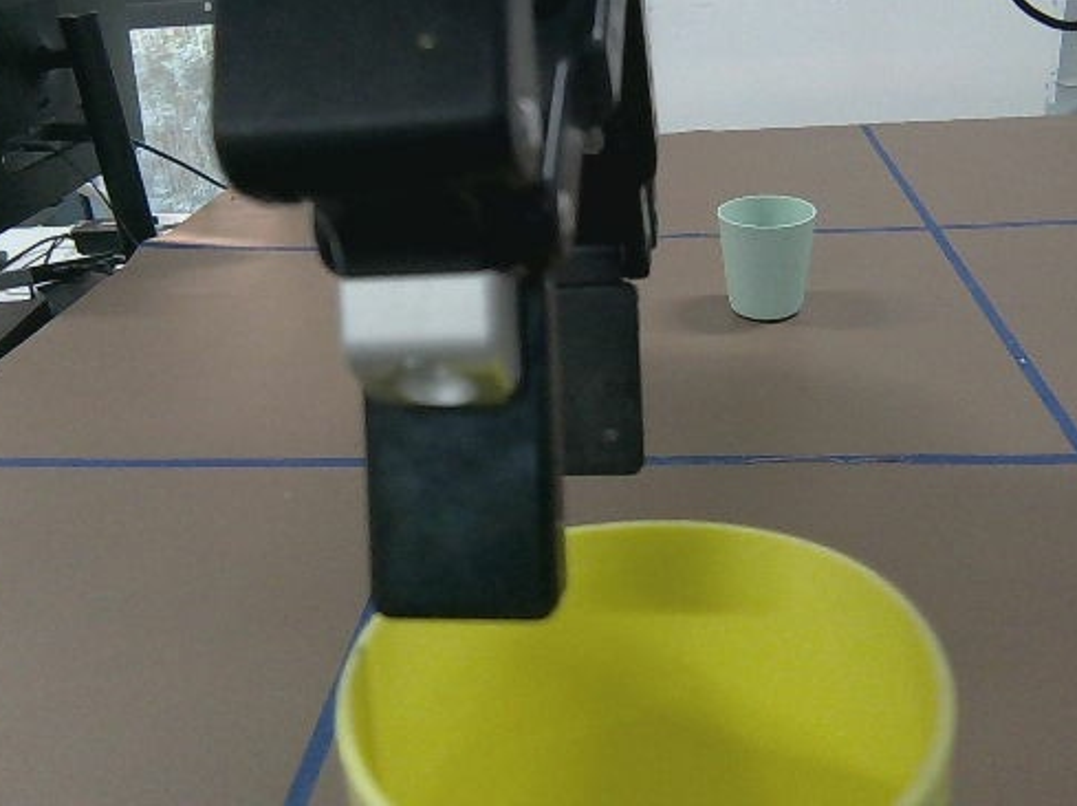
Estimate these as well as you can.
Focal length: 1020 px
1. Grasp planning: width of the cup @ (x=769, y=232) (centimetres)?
6.6
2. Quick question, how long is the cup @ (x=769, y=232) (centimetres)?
10.3
